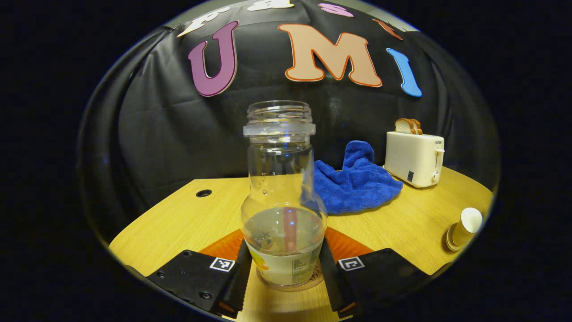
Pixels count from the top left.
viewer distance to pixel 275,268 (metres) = 0.080
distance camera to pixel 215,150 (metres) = 0.437
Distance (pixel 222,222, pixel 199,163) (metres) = 0.314
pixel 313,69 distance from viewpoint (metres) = 0.332
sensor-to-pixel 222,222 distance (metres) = 0.237
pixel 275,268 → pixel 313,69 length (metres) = 0.490
